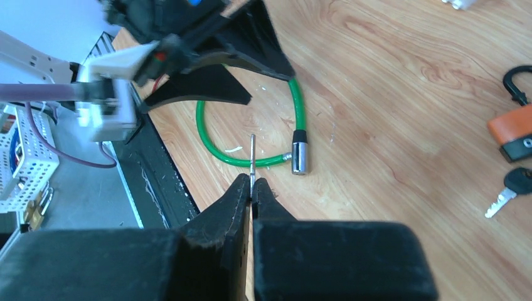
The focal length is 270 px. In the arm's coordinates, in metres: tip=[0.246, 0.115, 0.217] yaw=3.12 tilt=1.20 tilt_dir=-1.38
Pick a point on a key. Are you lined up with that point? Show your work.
Key: at (517, 179)
Going straight down, the gripper lands at: (342, 203)
Error right in the image ≈ 0.161 m
Error up in the image ≈ 0.015 m
Image right, in the arm's axes = (cos(yaw), sin(yaw)) = (cos(3.12), sin(3.12)) = (-1.000, 0.022)
Image up, in the arm's axes = (-sin(yaw), cos(yaw)) = (-0.022, -1.000)
Move = error right × image right + error up × image up = 0.161 × (-1.000, 0.022) + 0.015 × (-0.022, -1.000) = (-0.161, -0.011) m
Target = tip + move = (0.246, 0.115) + (-0.161, -0.011) = (0.085, 0.104) m
Distance to move = √((-0.161)² + (-0.011)²) = 0.161 m
Lined up (within 0.02 m)? 0.161 ≥ 0.02, so no
